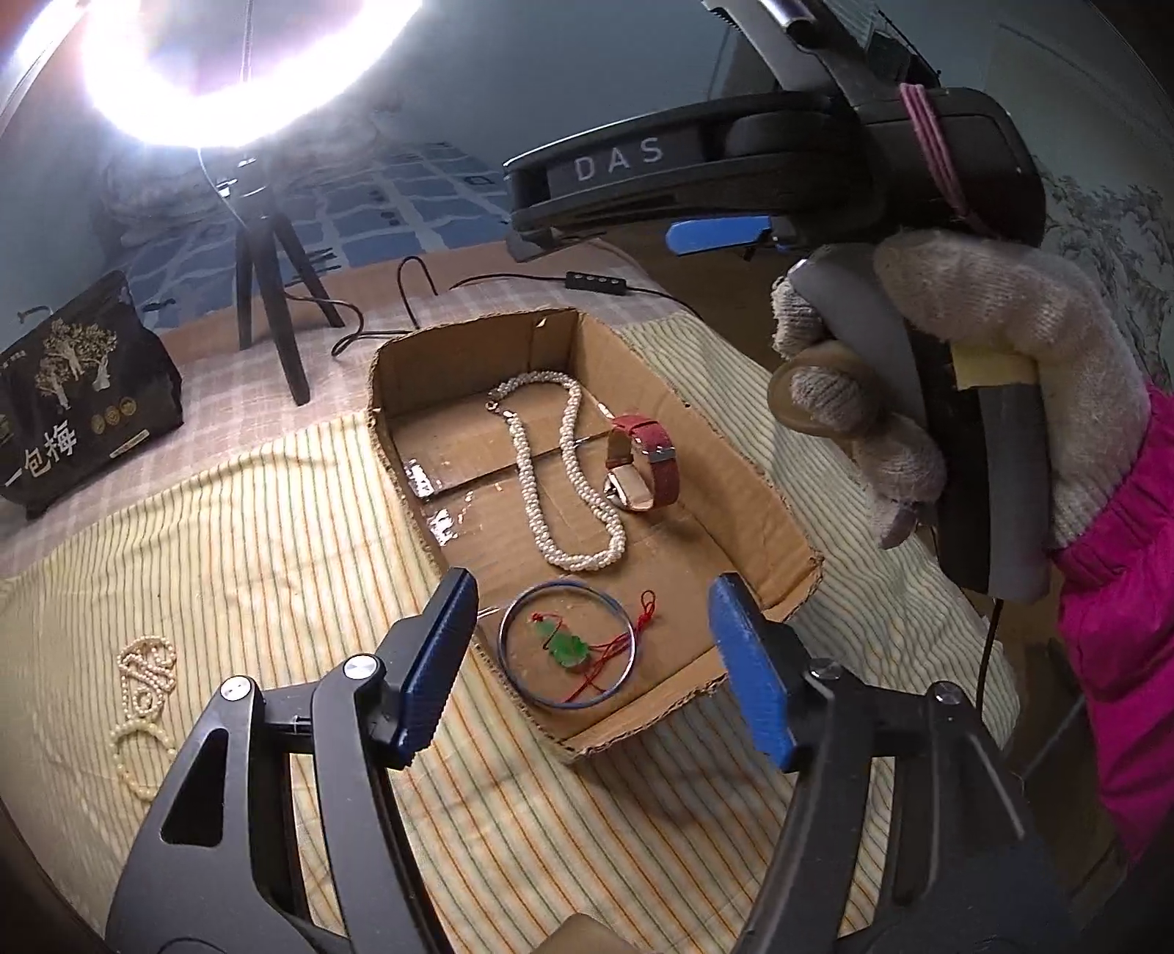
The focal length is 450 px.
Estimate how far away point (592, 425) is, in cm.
33.6
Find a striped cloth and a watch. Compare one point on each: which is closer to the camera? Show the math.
Striped cloth: at (279, 564), depth ≈ 22.3 cm
Watch: at (637, 442), depth ≈ 26.1 cm
Depths: 22.3 < 26.1
Answer: striped cloth
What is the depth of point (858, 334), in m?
0.09
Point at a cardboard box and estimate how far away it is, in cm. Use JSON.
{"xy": [446, 452], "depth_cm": 29.3}
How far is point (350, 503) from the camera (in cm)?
26.0
